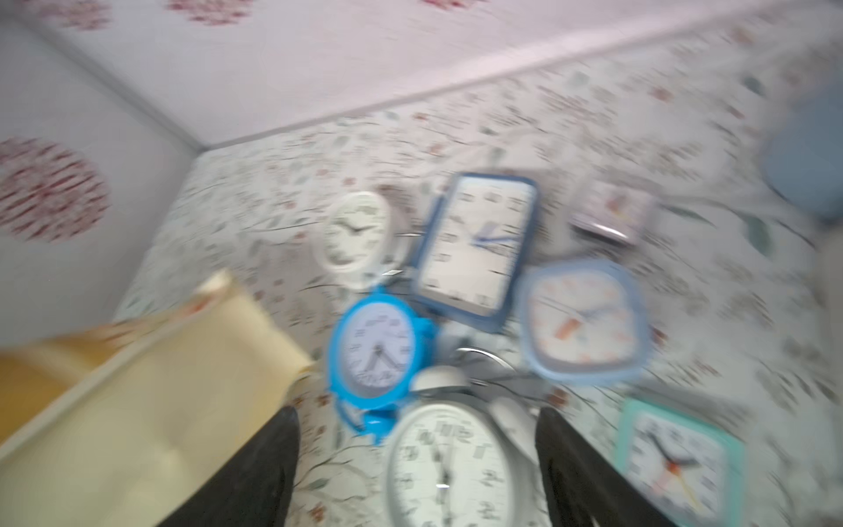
Considering only the image's vertical axis, the way the light blue alarm clock at column 382, row 339 lies from the teal clock at column 677, row 458 is up.
Taking the teal clock at column 677, row 458 as reference, the light blue alarm clock at column 382, row 339 appears on the left side in the photo.
toward the light blue alarm clock at column 382, row 339, the camera-relative depth direction for the teal clock at column 677, row 458: farther
